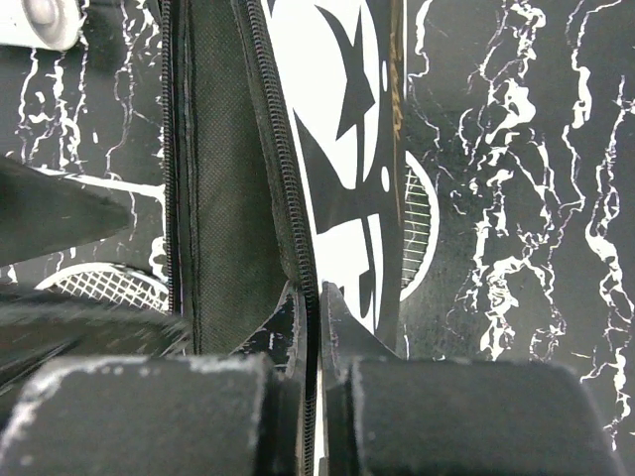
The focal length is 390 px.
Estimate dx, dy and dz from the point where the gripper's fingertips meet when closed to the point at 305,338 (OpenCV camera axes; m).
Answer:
(-0.003, 0.006, -0.047)

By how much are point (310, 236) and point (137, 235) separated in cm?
28.9

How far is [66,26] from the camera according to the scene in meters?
0.356

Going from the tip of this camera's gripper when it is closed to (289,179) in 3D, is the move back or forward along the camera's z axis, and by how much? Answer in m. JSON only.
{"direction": "back", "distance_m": 0.023}

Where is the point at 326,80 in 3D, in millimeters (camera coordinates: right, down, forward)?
(2, -69, 165)

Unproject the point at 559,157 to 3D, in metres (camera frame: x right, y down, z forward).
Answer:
(0.204, -0.073, 0.331)

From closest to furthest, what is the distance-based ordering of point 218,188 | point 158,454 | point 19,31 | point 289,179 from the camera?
point 158,454 → point 289,179 → point 218,188 → point 19,31

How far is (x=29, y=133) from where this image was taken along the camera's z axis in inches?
14.60

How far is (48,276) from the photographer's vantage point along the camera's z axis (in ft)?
1.214

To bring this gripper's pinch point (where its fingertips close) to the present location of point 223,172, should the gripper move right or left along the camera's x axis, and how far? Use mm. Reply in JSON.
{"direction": "left", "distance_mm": 37}

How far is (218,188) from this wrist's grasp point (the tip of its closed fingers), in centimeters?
5.7

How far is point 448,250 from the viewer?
339mm

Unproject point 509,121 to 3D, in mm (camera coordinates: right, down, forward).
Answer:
(163, -105, 334)

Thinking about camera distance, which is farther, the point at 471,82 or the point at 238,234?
the point at 471,82

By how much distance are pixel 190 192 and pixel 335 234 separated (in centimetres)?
6.1

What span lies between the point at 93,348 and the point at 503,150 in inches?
13.19

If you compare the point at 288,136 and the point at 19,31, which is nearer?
the point at 288,136

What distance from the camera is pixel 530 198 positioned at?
1.093ft

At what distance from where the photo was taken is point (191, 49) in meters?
0.142

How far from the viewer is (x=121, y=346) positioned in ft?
0.389

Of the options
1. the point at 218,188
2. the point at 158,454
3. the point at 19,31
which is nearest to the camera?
the point at 158,454

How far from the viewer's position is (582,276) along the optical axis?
0.330m

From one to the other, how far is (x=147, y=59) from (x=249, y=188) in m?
0.286

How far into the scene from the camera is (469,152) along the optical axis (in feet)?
1.106

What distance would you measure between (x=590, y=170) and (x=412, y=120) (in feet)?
0.518

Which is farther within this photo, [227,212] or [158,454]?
[227,212]

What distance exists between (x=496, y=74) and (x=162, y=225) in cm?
32.8
